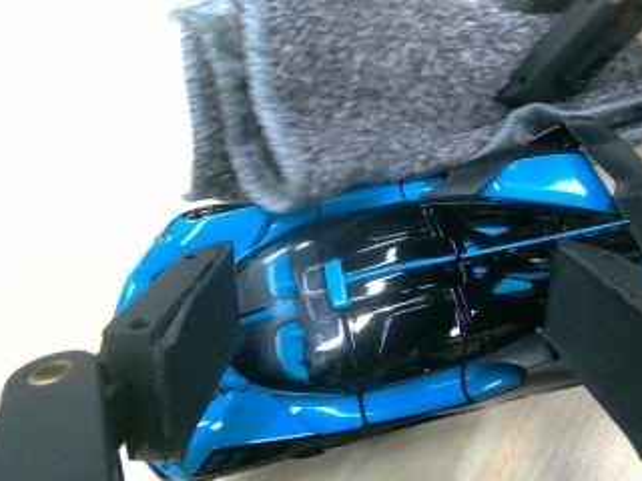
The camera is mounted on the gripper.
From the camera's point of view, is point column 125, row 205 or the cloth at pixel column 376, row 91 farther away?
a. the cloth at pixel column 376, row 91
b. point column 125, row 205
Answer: b
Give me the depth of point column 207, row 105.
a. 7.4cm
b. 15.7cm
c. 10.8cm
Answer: c
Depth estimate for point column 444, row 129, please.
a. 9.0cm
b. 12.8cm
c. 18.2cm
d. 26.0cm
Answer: b
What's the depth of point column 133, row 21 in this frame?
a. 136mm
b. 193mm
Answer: b
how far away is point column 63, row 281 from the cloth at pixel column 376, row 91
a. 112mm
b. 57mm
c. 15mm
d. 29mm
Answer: a
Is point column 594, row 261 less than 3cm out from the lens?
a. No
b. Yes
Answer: a
